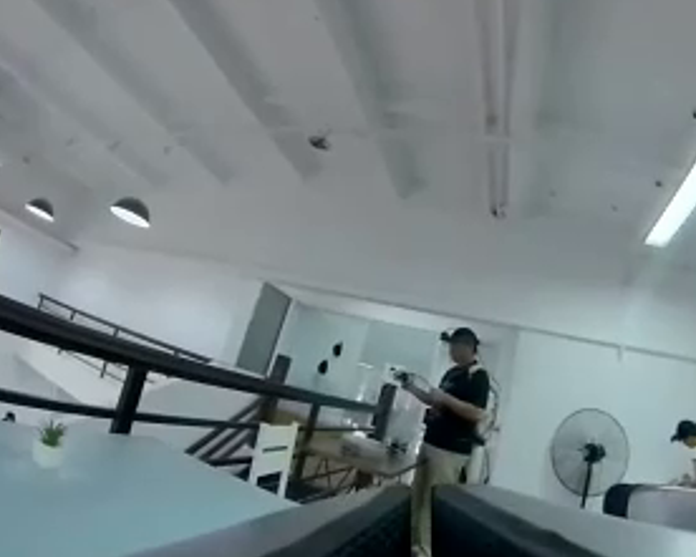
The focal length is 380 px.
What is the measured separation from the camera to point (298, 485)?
7.838ft

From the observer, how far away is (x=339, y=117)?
4.09 meters

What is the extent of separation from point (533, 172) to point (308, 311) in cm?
422.4

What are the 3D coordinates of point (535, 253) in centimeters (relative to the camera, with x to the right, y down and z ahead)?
(212.5, -30.9, 399.5)

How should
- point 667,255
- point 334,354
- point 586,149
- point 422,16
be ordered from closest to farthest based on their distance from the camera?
point 422,16 → point 586,149 → point 667,255 → point 334,354

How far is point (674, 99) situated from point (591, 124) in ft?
2.34

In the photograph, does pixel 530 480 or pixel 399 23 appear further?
pixel 530 480

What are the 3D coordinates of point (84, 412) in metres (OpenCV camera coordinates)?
(-0.820, 0.393, 1.049)

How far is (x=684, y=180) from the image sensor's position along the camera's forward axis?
194.3 centimetres

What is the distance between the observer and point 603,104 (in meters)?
2.42

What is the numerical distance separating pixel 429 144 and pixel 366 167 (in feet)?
3.58

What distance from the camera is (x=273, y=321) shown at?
588.0cm

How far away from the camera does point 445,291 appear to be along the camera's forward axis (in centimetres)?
427.6

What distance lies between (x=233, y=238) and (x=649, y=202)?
213.43 inches

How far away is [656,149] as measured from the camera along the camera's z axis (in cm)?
249.7

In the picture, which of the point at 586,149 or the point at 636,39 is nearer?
the point at 636,39

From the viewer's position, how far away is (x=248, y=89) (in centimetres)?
405.6

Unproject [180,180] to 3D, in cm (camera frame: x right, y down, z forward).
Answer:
(-284.8, -165.7, 629.3)

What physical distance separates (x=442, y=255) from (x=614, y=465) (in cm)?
293.0

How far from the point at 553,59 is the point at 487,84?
1.731 feet

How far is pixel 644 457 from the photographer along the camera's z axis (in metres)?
2.80

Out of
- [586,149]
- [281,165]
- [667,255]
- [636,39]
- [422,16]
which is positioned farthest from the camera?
[281,165]

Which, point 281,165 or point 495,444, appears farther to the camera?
point 281,165
